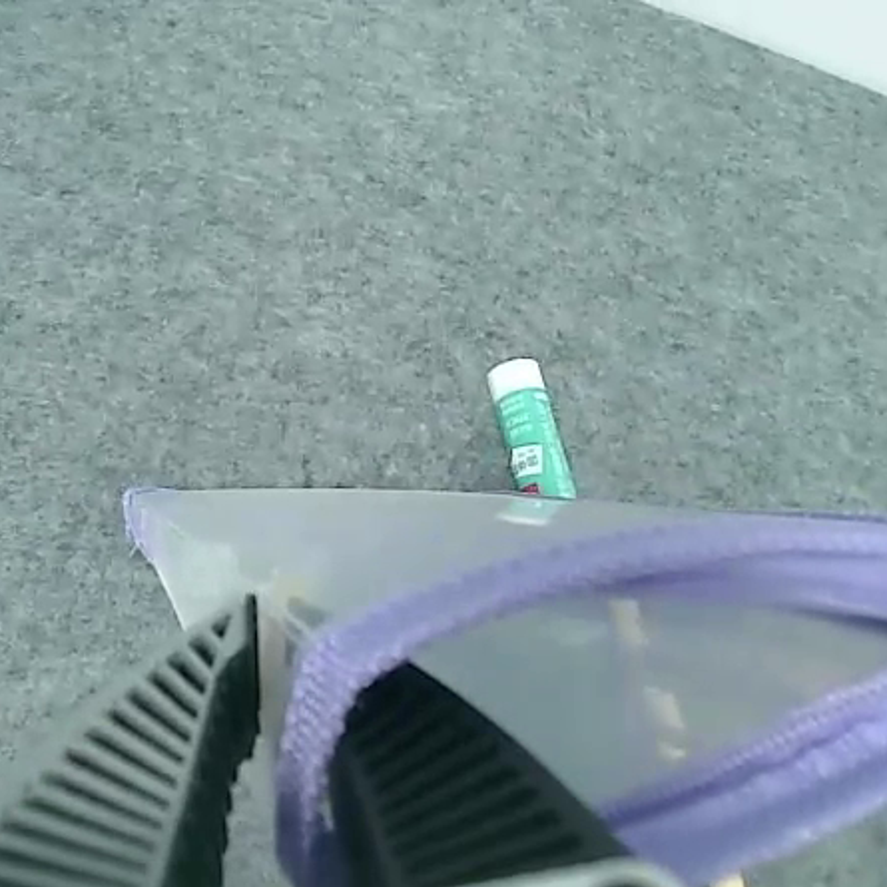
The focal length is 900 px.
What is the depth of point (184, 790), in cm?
9.2
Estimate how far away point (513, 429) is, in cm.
33.2
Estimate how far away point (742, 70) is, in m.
0.45
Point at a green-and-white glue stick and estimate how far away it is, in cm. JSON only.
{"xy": [517, 383], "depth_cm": 33.7}
